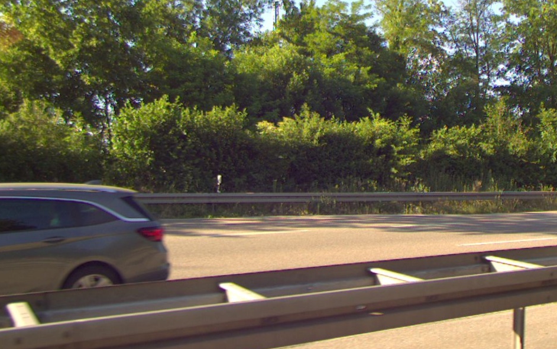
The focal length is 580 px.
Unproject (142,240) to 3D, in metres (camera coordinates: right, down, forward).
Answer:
(-1.60, 0.75, 6.94)

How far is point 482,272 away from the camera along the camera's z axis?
5380 mm

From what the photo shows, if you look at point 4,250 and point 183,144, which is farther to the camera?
point 183,144

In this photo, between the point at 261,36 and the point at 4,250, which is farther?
the point at 261,36

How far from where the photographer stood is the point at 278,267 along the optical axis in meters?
9.81

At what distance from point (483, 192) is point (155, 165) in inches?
510

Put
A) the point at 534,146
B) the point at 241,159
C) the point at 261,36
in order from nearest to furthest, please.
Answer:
the point at 241,159 < the point at 534,146 < the point at 261,36

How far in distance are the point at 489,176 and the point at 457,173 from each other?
4.44 feet

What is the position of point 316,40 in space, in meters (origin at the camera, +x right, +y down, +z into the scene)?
(2.82, -9.44, 42.39)

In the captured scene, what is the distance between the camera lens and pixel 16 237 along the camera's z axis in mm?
6400

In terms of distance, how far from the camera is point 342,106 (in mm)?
38236

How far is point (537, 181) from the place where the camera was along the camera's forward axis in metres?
27.2

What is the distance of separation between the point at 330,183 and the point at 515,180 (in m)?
11.1

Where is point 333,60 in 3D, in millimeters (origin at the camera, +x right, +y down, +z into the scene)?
(3789, -7474, 39575)

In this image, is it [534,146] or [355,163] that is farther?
[534,146]

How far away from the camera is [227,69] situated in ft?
117

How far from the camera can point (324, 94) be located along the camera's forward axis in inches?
1467

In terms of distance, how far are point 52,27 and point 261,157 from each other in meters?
14.6

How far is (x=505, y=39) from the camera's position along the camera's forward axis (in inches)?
2267

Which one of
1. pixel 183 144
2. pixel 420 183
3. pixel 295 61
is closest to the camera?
pixel 183 144

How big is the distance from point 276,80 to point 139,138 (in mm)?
17160

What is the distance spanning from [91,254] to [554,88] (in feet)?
183

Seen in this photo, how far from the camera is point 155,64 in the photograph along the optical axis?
34.4 metres
